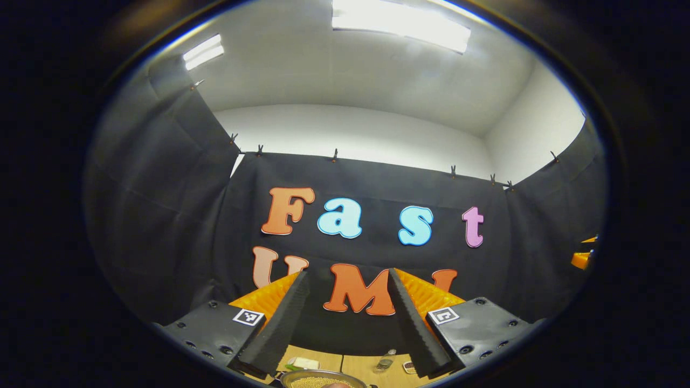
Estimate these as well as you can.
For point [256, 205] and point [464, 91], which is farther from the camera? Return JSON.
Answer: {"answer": "point [464, 91]"}
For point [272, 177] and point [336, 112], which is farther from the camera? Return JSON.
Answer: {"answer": "point [336, 112]"}
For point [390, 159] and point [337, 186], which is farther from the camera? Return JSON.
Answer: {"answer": "point [390, 159]"}
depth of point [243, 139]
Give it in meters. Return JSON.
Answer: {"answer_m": 2.00}
